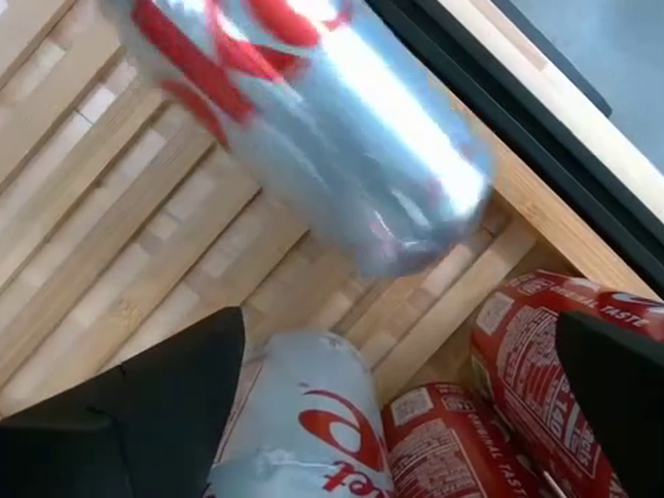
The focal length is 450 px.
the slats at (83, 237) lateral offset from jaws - Left 13.3cm.
